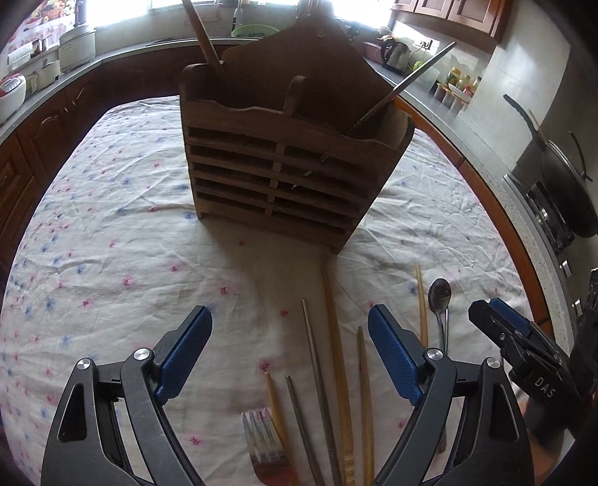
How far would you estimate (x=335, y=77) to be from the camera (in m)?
0.139

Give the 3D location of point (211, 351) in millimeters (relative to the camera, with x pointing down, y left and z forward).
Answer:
(75, 54, 146)

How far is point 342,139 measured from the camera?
0.410 ft

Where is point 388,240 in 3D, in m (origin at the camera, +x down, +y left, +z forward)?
(-0.005, -0.111, 0.237)

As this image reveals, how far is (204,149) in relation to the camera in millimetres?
150

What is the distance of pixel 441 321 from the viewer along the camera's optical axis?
0.191 meters

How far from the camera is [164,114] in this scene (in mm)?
312

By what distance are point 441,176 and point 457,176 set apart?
78 mm

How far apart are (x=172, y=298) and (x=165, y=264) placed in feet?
0.105

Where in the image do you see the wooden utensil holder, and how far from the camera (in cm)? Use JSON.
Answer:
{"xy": [288, 160], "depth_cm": 14.4}

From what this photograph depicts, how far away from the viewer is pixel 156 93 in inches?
36.75

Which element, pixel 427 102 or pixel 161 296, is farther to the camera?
pixel 427 102

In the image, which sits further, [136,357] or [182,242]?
[182,242]

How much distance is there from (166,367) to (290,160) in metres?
0.133

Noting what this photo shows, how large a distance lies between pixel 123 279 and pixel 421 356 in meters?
0.209

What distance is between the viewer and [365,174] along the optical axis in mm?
142

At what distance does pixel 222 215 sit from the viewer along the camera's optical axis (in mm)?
201
